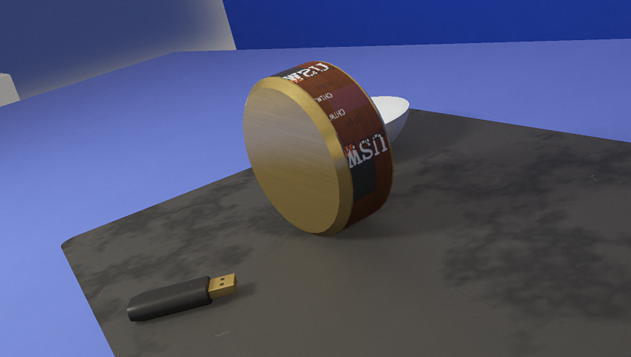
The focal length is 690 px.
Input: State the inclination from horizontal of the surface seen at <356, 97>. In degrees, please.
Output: 50°
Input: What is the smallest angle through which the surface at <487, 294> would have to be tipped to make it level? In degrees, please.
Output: 0°
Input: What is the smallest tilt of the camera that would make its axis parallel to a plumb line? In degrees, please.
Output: 72°
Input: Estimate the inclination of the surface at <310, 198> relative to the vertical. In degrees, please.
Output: 0°
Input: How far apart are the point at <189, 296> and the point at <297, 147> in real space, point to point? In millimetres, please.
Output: 85 mm
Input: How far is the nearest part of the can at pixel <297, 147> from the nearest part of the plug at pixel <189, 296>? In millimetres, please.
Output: 49 mm
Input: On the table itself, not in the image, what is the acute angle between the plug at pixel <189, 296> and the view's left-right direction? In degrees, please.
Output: 4°
